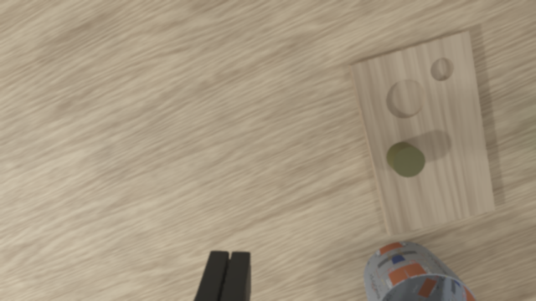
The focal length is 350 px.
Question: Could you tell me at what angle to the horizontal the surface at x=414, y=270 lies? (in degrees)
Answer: ~88°.

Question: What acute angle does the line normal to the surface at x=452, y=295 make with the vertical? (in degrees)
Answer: ~84°.

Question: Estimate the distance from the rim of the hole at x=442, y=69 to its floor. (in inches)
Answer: ~0.2 inches.

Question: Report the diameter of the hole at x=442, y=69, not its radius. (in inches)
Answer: ~0.8 inches.

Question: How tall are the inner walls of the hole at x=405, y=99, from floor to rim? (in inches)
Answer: ~0.2 inches.

